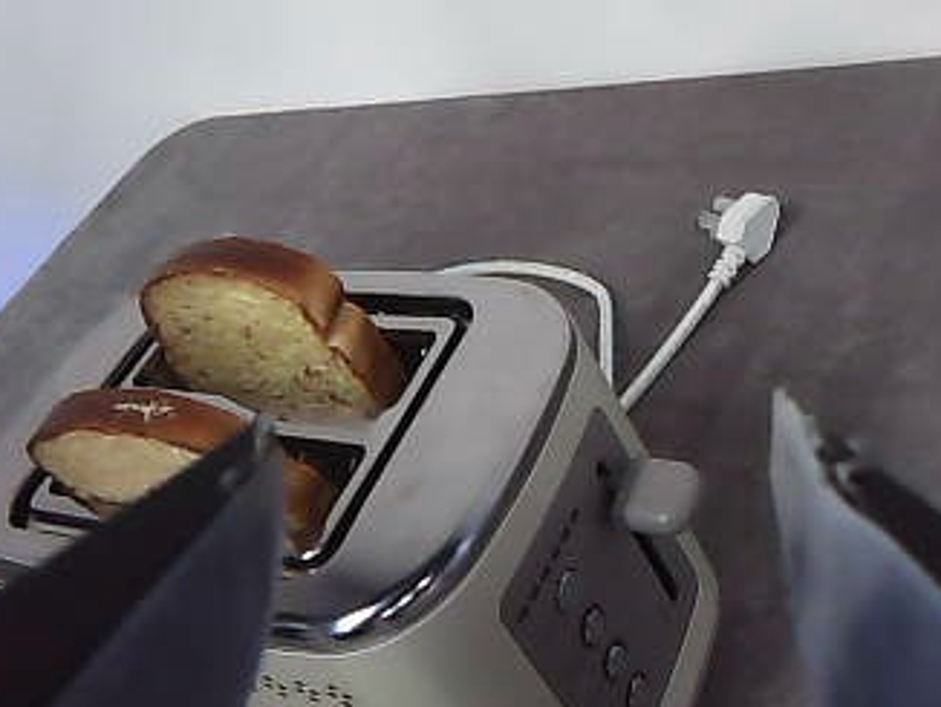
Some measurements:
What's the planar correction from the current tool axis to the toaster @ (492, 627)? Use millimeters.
It's 13 millimeters left and 194 millimeters down in the gripper's frame.
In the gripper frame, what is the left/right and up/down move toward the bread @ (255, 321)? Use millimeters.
The in-plane displacement from the gripper axis to the bread @ (255, 321) amounts to 104 millimeters left and 144 millimeters down.
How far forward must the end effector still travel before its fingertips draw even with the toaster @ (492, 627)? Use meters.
The toaster @ (492, 627): 0.211 meters.
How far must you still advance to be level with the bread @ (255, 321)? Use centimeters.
32.1 centimeters more.
